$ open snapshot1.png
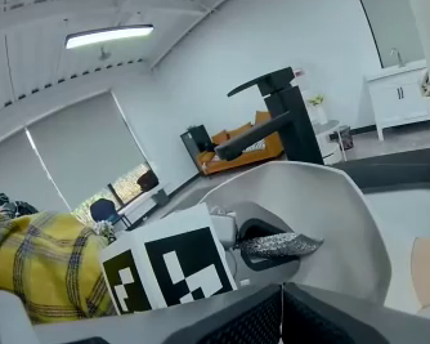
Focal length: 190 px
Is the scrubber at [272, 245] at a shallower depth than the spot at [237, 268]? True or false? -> false
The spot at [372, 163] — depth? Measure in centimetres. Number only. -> 23.5
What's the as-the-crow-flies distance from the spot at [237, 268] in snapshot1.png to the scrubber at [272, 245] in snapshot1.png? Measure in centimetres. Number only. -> 5.3
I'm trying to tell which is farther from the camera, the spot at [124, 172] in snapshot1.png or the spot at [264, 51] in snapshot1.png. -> spot at [124, 172] in snapshot1.png
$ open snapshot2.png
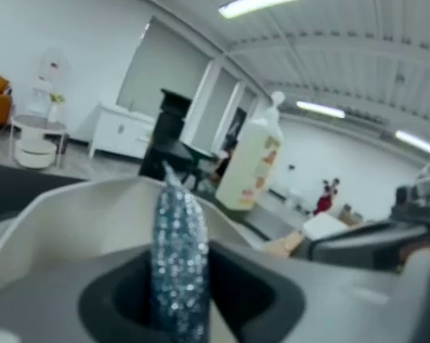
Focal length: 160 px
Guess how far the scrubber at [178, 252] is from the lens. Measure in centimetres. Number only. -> 7.8
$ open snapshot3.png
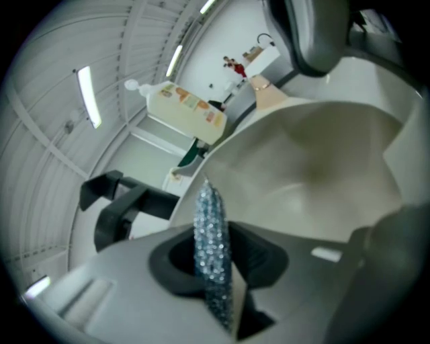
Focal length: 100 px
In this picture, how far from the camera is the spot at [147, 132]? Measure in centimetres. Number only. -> 274.2
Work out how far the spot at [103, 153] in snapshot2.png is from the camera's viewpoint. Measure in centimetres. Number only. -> 222.0
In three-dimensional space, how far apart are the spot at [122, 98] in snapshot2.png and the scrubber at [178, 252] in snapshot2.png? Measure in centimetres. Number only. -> 293.6
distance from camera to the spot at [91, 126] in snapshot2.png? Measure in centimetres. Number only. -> 206.2
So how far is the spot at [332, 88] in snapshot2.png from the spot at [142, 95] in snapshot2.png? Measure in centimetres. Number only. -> 379.5
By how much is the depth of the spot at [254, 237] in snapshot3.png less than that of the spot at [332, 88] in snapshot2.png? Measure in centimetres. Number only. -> 279.2
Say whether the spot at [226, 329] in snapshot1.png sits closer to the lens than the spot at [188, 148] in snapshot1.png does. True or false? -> true
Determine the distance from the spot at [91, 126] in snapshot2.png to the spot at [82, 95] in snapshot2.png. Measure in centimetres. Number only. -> 49.8
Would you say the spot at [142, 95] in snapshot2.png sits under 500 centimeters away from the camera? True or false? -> true
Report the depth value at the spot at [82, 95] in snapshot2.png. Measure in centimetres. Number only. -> 179.4
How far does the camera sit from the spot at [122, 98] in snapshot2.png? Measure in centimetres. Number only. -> 226.7
